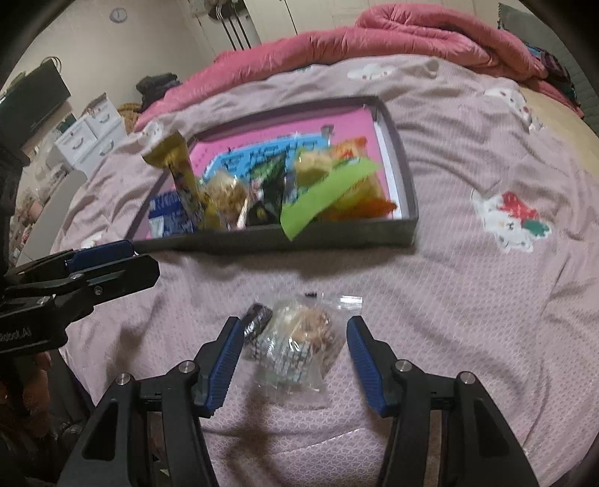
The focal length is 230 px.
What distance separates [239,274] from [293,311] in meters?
0.079

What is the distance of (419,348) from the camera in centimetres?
11.3

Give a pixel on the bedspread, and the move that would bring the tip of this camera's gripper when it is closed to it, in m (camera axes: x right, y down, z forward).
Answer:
(468,300), offset (0.108, -0.012, -0.015)

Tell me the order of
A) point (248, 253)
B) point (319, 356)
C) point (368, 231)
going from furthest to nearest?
point (248, 253) > point (368, 231) > point (319, 356)

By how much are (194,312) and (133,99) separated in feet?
7.920

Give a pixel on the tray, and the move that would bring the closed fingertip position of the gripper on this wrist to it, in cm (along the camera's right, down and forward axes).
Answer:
(408, 221), offset (7.0, -6.2, 0.3)

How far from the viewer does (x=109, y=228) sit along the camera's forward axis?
0.300m

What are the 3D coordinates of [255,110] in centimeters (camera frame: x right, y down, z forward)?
(-7.2, -26.6, 33.6)

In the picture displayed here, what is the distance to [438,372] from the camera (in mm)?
101

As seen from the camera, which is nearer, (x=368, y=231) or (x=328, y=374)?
(x=328, y=374)

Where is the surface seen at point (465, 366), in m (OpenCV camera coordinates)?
(0.097, 0.060, 0.096)

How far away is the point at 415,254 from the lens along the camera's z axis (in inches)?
5.70

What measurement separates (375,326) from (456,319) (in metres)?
0.052

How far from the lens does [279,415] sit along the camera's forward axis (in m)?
0.114

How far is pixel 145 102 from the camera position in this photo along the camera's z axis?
4.122 feet

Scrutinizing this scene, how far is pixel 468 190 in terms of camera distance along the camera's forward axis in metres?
0.165

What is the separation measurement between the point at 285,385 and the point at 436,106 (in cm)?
33.6

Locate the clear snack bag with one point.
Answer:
(296, 345)

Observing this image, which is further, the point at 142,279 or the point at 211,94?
the point at 211,94

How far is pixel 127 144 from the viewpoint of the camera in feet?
1.450
